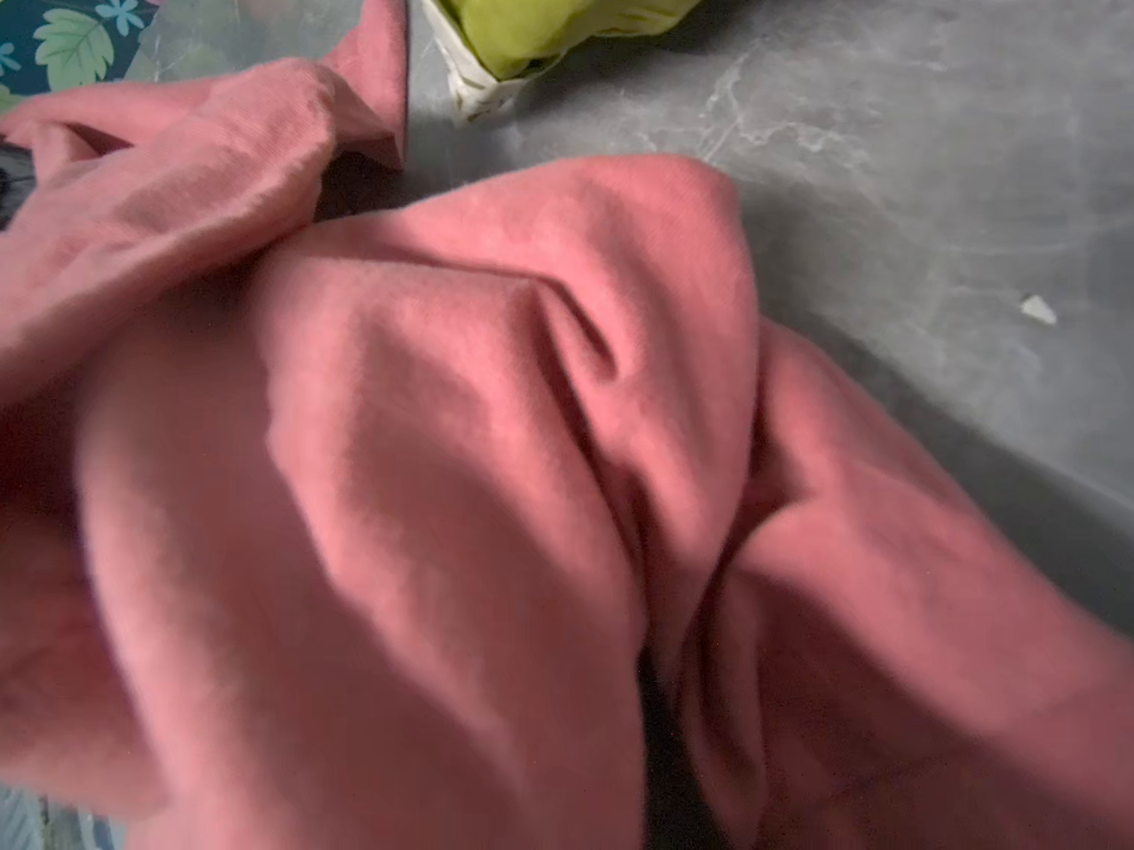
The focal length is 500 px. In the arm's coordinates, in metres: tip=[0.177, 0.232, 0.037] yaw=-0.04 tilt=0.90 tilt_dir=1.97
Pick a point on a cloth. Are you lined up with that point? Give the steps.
Cloth: pixel (466, 456)
Spot straight below the gripper: (651, 649)
Offset right in the picture ≈ -0.004 m
Offset up in the picture ≈ 0.034 m
Picture right, in the arm's axes = (cos(yaw), sin(yaw)) = (cos(-0.04), sin(-0.04)) = (0.999, -0.040)
Picture up, in the arm's axes = (-sin(yaw), cos(yaw)) = (0.040, 0.999)
Move = offset right · picture right + offset up · picture up = -0.004 · (0.999, -0.040) + 0.034 · (0.040, 0.999) = (-0.003, 0.034) m
Goal = tip + move = (0.177, 0.232) + (-0.003, 0.034) = (0.174, 0.266) m
Length of the move = √((-0.003)² + 0.034²) = 0.034 m
Lined up (within 0.02 m)? 0.034 ≥ 0.02, so no
